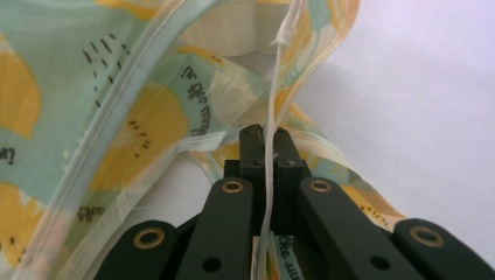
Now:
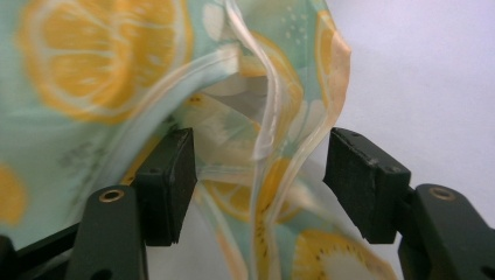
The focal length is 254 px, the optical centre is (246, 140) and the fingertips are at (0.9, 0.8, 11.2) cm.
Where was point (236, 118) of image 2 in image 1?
[254, 78]
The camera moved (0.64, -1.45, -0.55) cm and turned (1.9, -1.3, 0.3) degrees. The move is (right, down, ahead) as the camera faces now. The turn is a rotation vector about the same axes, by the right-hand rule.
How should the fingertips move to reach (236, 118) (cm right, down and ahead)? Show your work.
In image 1: (254, 78)
Lens distortion: small
Corrected for the turn = (254, 78) rotated by (-1.9, 1.3, -0.3) degrees = (259, 87)
Shift in y = 87 - 118 = -31 px
Pixels from centre = 87 - 140 = -53 px
Depth = (focal length * move down - pixels from centre * move ahead) / shift = (254 * (-1.45) - (-53) * (-0.55)) / (-31) = (-368.3 - 29.15) / (-31) = -397.45 / (-31) = 12.8 cm
Right of the camera = (x - centre x) * depth / focal length = (236 - 246) * 12.8 / 254 = -0.5 cm
Down from the camera = (y - centre y) * depth / focal length = (118 - 140) * 12.8 / 254 = -1.1 cm
From the fingertips = (right, down, depth) - fingertips = (-0.5, -1.1, 12.8) - (0.9, 0.8, 11.2) = (-1.4, -1.9, 1.6) cm
Between the fingers? no
